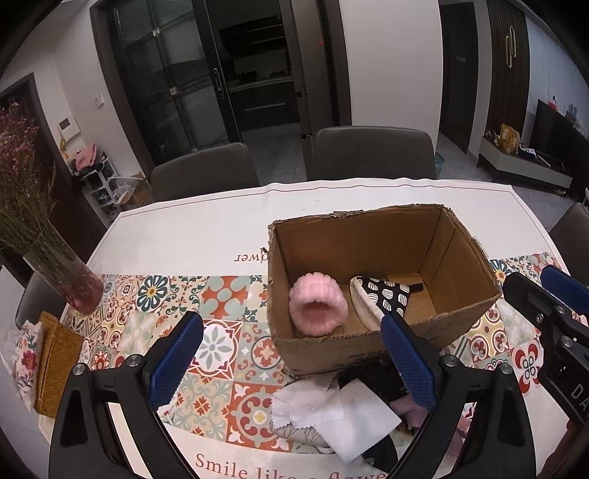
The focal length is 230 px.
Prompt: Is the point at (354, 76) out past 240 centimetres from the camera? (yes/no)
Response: no

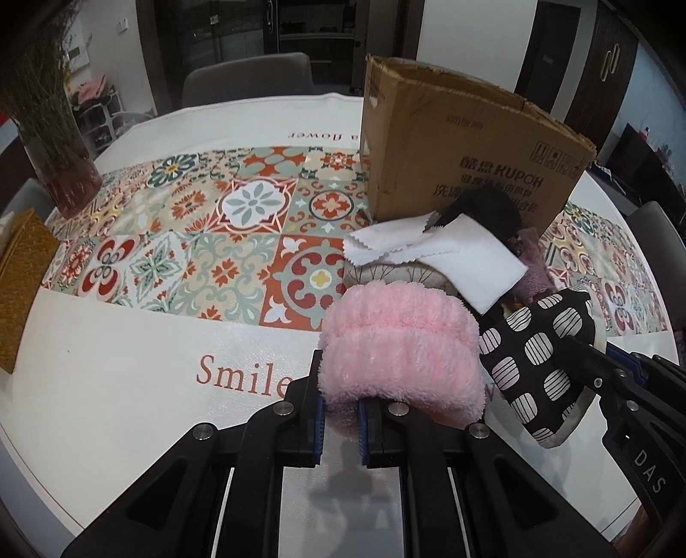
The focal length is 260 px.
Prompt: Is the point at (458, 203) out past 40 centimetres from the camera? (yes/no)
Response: no

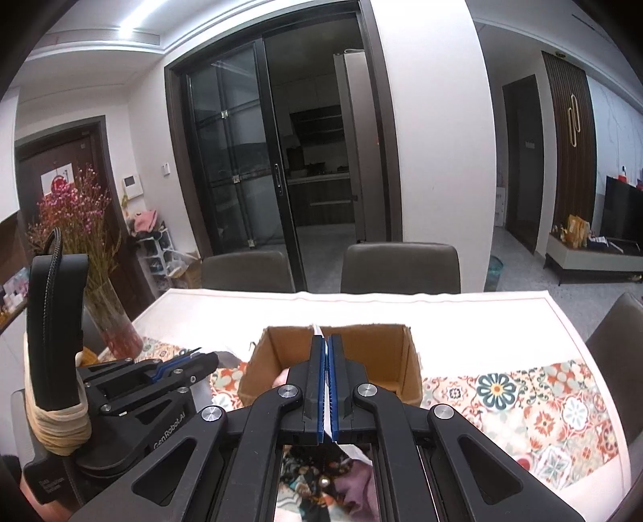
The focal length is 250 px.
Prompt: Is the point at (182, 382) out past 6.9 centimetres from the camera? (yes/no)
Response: yes

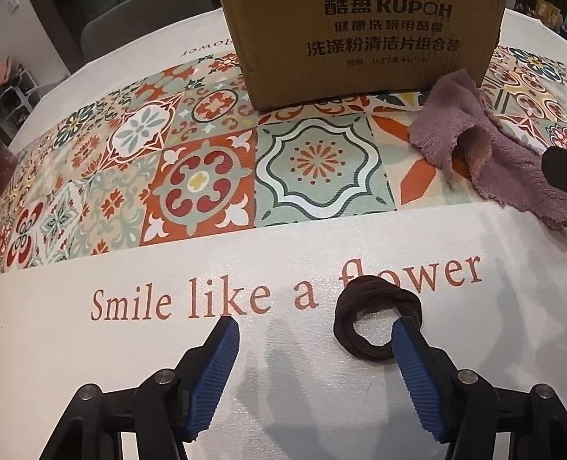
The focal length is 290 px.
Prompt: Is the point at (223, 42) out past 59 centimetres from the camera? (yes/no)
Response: no

